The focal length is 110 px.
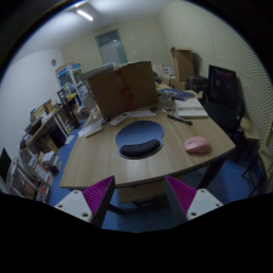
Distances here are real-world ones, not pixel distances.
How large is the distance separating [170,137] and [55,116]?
2.622 m

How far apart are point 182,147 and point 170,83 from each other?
8.539ft

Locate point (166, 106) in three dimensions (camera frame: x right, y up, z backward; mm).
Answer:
(194, 193, -661)

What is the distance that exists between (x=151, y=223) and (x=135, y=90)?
107.4 centimetres

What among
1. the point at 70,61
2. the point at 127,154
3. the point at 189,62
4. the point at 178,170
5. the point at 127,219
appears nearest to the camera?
the point at 178,170

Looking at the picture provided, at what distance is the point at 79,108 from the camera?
300.0cm

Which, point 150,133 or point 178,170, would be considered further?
point 150,133

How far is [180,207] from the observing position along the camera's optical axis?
7.3cm

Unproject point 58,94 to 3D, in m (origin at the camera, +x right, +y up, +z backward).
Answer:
(-2.008, 1.081, -2.036)

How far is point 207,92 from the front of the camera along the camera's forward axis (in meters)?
1.125

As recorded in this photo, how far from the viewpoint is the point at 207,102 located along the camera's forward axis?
112.9 cm

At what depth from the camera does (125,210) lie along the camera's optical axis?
0.841 meters

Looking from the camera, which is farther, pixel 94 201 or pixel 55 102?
pixel 55 102

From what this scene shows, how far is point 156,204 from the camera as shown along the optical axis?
0.829 meters

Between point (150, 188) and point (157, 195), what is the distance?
2.57 inches

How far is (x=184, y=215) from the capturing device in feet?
0.198

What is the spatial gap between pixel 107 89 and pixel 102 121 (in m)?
0.220

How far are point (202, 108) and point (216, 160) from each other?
0.340 meters

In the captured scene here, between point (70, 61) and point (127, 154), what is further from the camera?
point (70, 61)

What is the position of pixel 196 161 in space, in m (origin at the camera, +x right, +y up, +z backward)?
(0.206, -0.087, -0.316)

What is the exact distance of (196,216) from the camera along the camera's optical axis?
5.3cm

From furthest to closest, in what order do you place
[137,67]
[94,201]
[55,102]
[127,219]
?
1. [55,102]
2. [127,219]
3. [137,67]
4. [94,201]

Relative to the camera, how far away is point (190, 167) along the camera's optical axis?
31.1 centimetres
